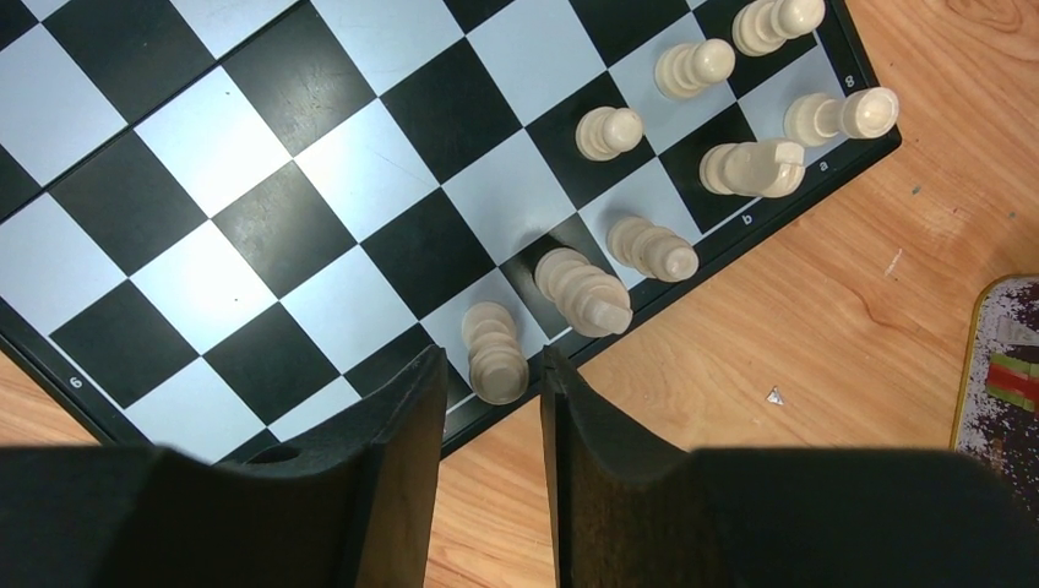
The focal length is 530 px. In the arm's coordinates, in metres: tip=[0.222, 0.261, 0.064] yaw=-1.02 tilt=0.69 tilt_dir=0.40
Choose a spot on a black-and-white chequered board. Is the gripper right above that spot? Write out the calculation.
Black-and-white chequered board: at (297, 177)
Going straight down, the gripper lands at: (493, 360)
Error right in the image ≈ -0.057 m
Error up in the image ≈ 0.051 m
Image right, in the arm's axes = (cos(yaw), sin(yaw)) = (cos(-1.02), sin(-1.02)) = (0.523, -0.852)
Image up, in the arm's axes = (-sin(yaw), cos(yaw)) = (0.852, 0.523)
Move = error right * image right + error up * image up = -0.057 * (0.523, -0.852) + 0.051 * (0.852, 0.523) = (0.014, 0.075) m
Goal = tip + move = (0.222, 0.261) + (0.014, 0.075) = (0.236, 0.336) m
Length of the move = sqrt(0.014^2 + 0.075^2) = 0.076 m
Lined up (within 0.02 m)? 0.076 >= 0.02, so no
